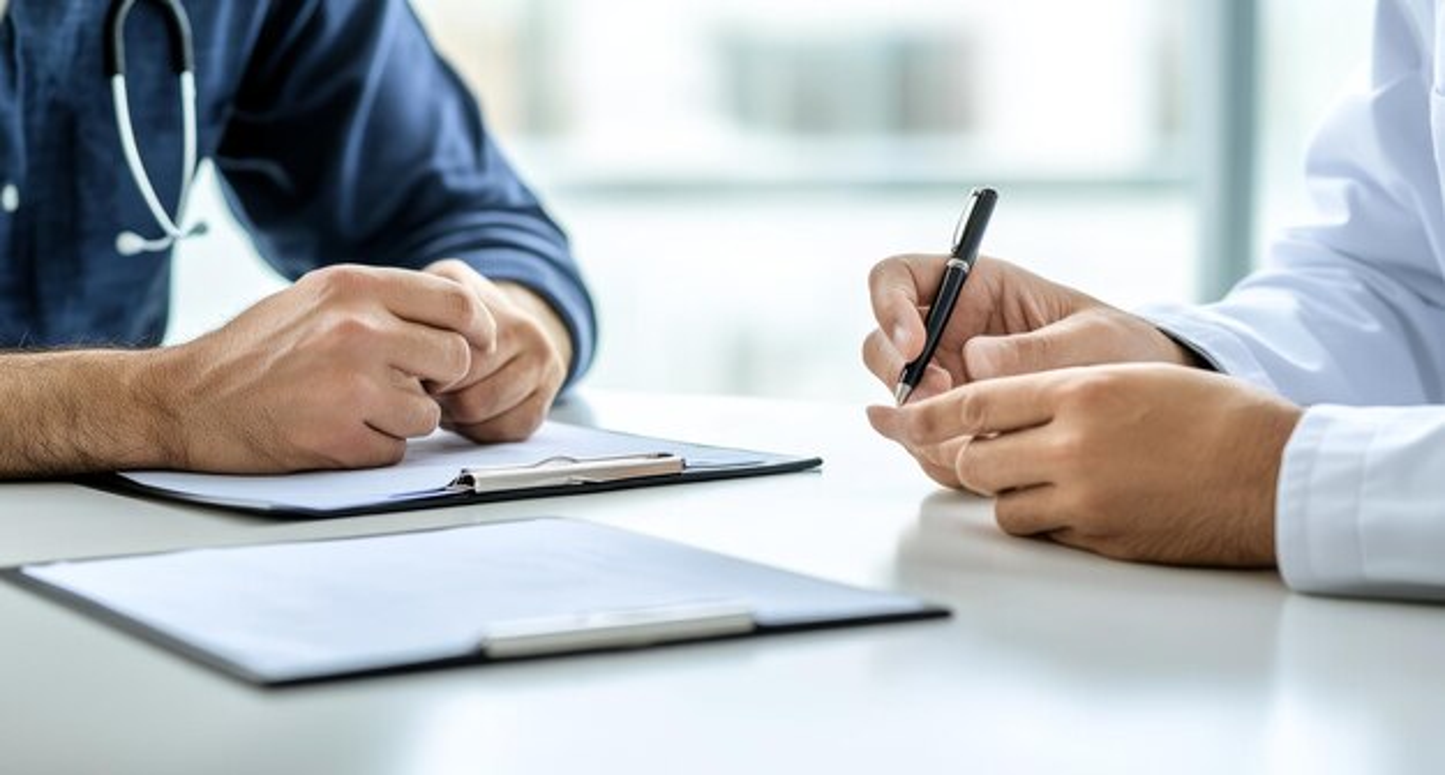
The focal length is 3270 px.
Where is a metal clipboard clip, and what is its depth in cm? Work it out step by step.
Location: (617, 630)
Edges: (481, 644), (751, 617)
Apparent size = sqrt((751 - 481)^2 + (644 - 617)^2) = 271 px
Physical size ≈ 9.3 cm
Depth = focal length * physical size / apparent size = 3270 * 9.3 / 271 = 112.2 cm
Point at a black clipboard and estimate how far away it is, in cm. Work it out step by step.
Location: (525, 478)
Edges: (88, 485), (815, 457)
Apparent size = sqrt((815 - 88)^2 + (485 - 457)^2) = 728 px
Physical size ≈ 32.4 cm
Depth = focal length * physical size / apparent size = 3270 * 32.4 / 728 = 145.5 cm
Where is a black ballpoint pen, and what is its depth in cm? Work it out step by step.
Location: (952, 284)
Edges: (901, 404), (989, 190)
Apparent size = sqrt((989 - 901)^2 + (404 - 190)^2) = 231 px
Physical size ≈ 10.7 cm
Depth = focal length * physical size / apparent size = 3270 * 10.7 / 231 = 151.5 cm
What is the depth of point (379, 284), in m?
1.517
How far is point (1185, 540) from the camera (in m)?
1.261
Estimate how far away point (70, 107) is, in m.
1.942
